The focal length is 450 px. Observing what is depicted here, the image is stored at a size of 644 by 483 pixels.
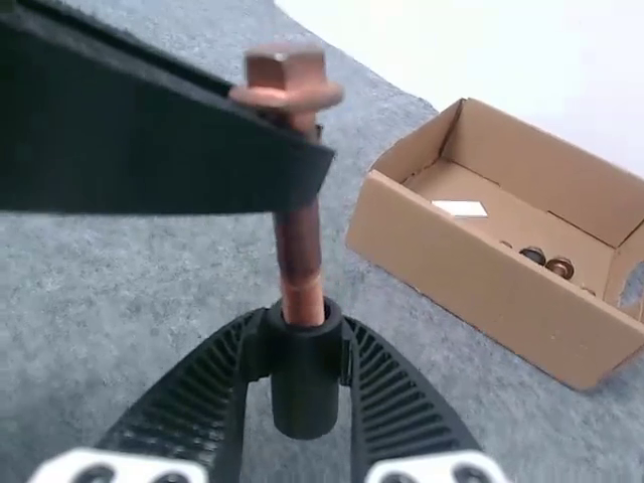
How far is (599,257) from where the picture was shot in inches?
15.72

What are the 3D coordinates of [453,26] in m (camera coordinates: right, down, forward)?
(0.130, -0.231, 0.488)

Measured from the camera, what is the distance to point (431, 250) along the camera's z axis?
0.299 metres

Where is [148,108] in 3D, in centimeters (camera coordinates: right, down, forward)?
(-2.2, -1.6, 5.4)

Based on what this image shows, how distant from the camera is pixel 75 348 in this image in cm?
24.1

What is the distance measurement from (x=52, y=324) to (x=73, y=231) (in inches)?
2.78

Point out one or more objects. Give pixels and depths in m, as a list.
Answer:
- cardboard box [474,273]: 0.289 m
- copper bolt [299,242]: 0.103 m
- black sleeve [301,374]: 0.120 m

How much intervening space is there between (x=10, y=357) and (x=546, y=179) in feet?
1.386

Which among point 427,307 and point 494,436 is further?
point 427,307

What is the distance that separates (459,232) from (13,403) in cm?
25.3

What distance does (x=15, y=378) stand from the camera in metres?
0.223

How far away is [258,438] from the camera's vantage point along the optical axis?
9.06 inches

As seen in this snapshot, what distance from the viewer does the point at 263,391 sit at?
247 mm

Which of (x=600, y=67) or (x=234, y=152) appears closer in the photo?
(x=234, y=152)

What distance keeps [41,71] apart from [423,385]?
0.282ft

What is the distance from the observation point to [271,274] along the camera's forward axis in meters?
0.305

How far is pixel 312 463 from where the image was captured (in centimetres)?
22.8

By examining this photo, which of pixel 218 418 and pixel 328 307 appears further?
pixel 328 307
